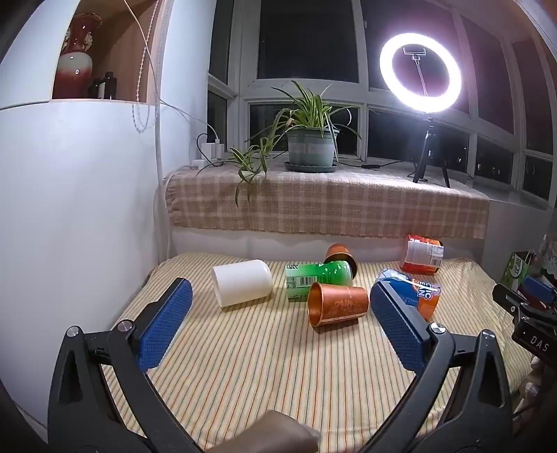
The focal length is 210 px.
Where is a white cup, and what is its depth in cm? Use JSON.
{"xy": [242, 288], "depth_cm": 33.3}
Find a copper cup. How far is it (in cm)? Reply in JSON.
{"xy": [338, 303], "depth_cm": 28.3}
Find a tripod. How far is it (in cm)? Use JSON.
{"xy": [421, 73], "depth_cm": 39.9}
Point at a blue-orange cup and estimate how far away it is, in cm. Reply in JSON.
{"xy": [421, 296], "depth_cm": 27.7}
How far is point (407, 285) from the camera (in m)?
0.299
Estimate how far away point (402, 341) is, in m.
0.064
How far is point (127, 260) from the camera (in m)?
0.377
